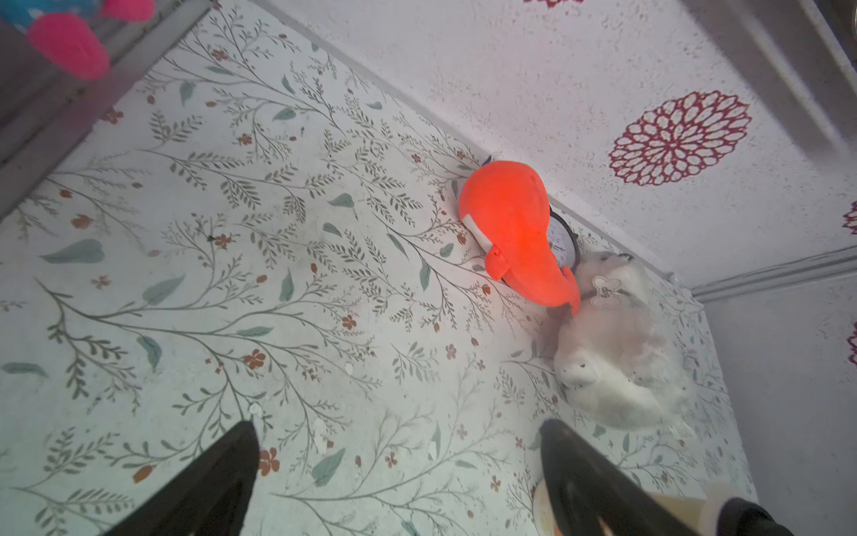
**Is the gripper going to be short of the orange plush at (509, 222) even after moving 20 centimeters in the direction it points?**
Yes.

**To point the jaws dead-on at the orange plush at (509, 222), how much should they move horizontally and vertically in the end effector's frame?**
Right 12.3 centimeters / down 3.1 centimeters.

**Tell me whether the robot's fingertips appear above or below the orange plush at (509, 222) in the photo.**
Below.

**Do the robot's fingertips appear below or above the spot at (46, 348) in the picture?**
Below.

